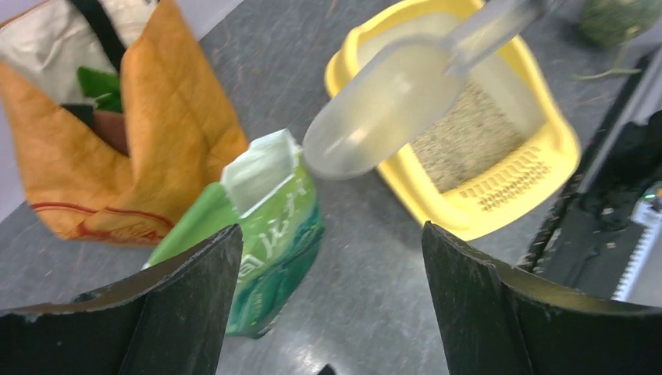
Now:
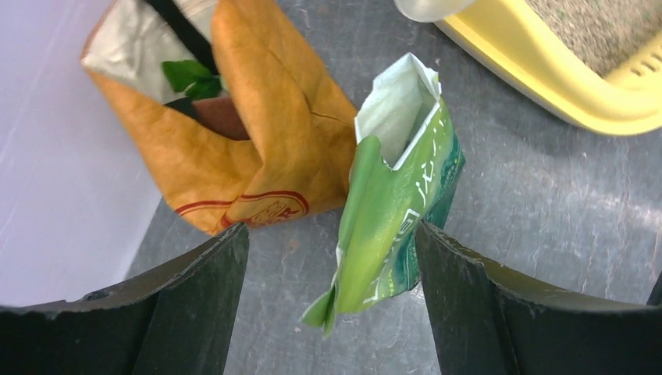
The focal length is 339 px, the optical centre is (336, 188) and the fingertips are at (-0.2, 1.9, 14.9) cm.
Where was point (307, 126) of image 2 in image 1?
[196, 164]
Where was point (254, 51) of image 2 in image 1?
[160, 87]
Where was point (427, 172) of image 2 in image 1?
[278, 228]
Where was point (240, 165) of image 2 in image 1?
[120, 180]
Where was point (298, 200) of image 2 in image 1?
[167, 226]
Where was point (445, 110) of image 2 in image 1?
[308, 182]
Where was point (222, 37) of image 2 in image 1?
[132, 68]
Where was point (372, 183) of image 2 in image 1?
[210, 223]
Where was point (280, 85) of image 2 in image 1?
[178, 122]
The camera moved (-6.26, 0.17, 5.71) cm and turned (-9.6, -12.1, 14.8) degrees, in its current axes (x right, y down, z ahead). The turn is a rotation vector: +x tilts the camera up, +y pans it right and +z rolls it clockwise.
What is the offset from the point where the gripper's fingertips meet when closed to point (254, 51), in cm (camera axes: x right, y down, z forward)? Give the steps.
In image 1: (160, 87)
Lens distortion: small
Without the rotation = (160, 87) rotated by (9.6, 12.1, -14.8) degrees = (210, 73)
Shift in x = 210 − 254 = -44 px
Pixels from centre = 210 − 336 = -126 px
Depth = (focal length × move right − pixels from centre × move ahead) / shift = (339 × (-6.26) − (-126) × 5.71) / (-44) = (-2122.14 − (-719.46)) / (-44) = -1402.68 / (-44) = 31.9 cm
Right of the camera = (x − centre x) × depth / focal length = (254 − 336) × 31.9 / 339 = -7.7 cm
Down from the camera = (y − centre y) × depth / focal length = (51 − 188) × 31.9 / 339 = -12.9 cm
Offset = (right, down, depth) − fingertips = (-7.7, -12.9, 31.9) − (-0.2, 1.9, 14.9) = (-7.5, -14.8, 17.0) cm
Between the fingers? no
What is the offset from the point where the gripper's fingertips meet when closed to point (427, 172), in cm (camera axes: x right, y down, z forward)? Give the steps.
In image 1: (278, 228)
Lens distortion: small
Without the rotation = (278, 228) rotated by (9.6, 12.1, -14.8) degrees = (354, 175)
Shift in x = 354 − 427 = -73 px
Pixels from centre = 354 − 336 = 18 px
Depth = (focal length × move right − pixels from centre × move ahead) / shift = (339 × (-6.26) − 18 × 5.71) / (-73) = (-2122.14 − 102.78) / (-73) = -2224.92 / (-73) = 30.5 cm
Right of the camera = (x − centre x) × depth / focal length = (427 − 336) × 30.5 / 339 = 8.2 cm
Down from the camera = (y − centre y) × depth / focal length = (172 − 188) × 30.5 / 339 = -1.4 cm
Offset = (right, down, depth) − fingertips = (8.2, -1.4, 30.5) − (-0.2, 1.9, 14.9) = (8.4, -3.3, 15.6) cm
Between the fingers? no
